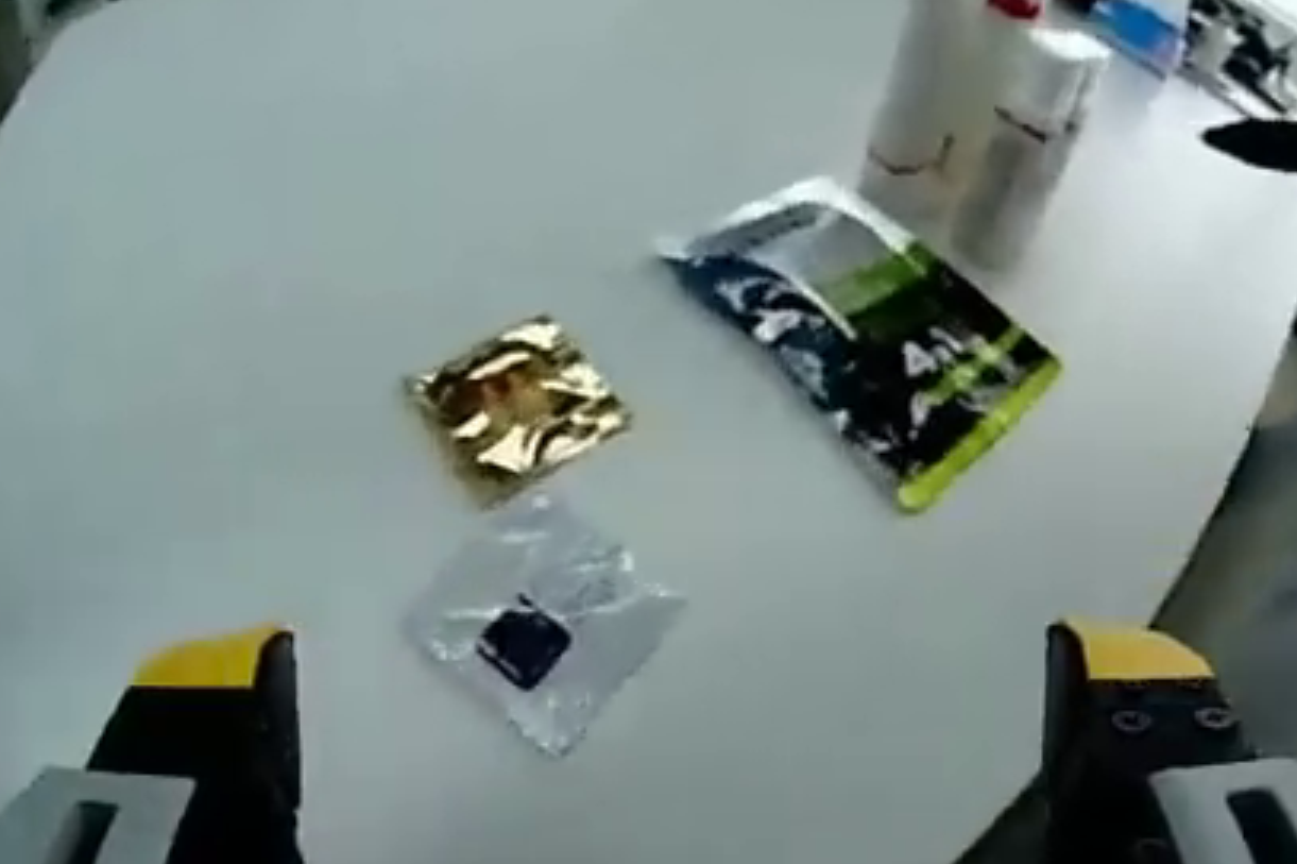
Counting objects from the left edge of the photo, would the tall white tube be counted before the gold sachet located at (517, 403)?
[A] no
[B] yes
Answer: [A]
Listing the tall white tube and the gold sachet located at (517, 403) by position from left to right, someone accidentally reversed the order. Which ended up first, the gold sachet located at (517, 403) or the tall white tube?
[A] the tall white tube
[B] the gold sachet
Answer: [A]
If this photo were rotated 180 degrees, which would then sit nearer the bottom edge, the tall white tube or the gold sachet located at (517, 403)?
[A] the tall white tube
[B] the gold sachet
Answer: [A]
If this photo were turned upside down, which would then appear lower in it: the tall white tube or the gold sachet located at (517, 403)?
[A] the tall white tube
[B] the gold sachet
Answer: [A]
